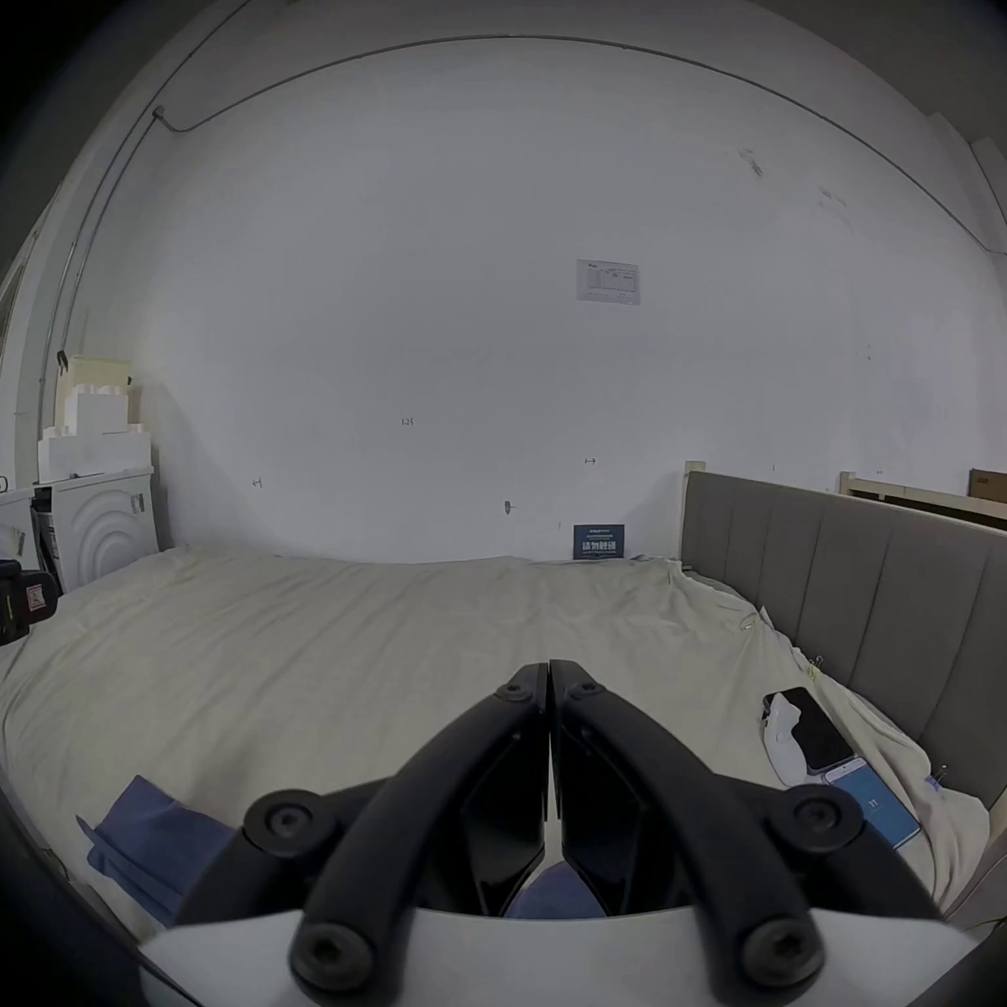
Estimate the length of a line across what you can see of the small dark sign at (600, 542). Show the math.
True span ≈ 17.4 cm
Endpoints: (573, 542), (623, 542)
Span in the image = 623 - 573 = 50 px
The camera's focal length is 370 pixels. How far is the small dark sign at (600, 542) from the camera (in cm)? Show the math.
Distance = focal length × true span / span in the image = 370 × 17.4 / 50 = 128.8 cm
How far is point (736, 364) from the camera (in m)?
1.220
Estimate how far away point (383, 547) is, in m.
1.201
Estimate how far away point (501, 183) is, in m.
1.032
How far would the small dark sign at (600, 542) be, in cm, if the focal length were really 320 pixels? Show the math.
Distance = focal length × true span / span in the image = 320 × 17.4 / 50 = 111.4 cm
